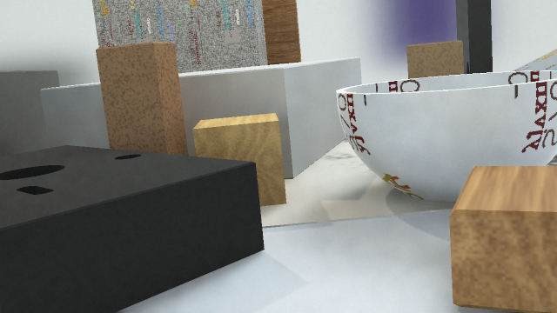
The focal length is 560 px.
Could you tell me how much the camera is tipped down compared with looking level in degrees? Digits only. 10
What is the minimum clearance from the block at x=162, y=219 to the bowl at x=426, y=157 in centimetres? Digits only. 5.5
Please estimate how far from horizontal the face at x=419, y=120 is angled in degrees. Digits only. 83
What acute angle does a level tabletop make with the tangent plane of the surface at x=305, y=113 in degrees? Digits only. 90
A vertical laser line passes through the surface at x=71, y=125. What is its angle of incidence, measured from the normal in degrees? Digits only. 90
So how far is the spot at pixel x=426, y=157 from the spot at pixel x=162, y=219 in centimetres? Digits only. 10.1
